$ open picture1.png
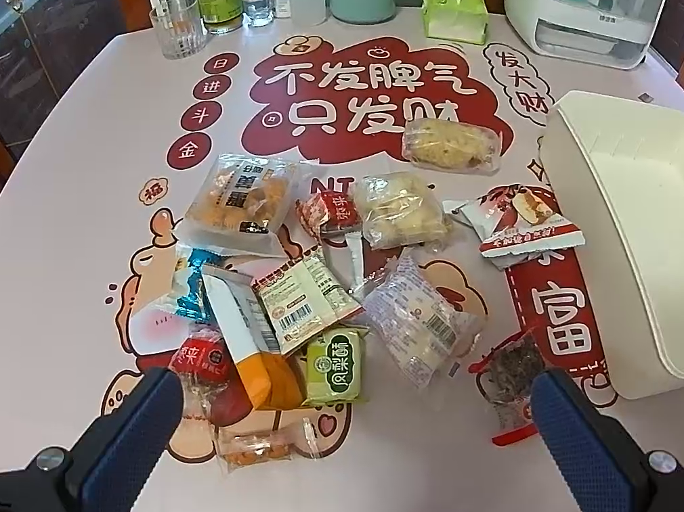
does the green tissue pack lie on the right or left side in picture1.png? Right
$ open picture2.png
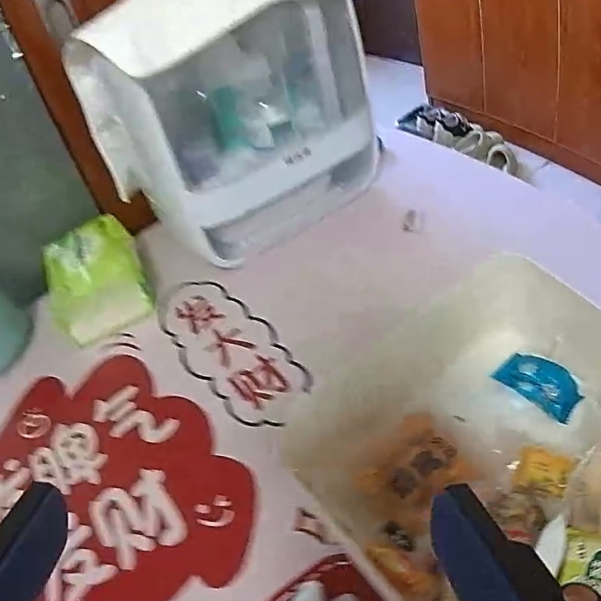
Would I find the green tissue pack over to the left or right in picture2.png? Left
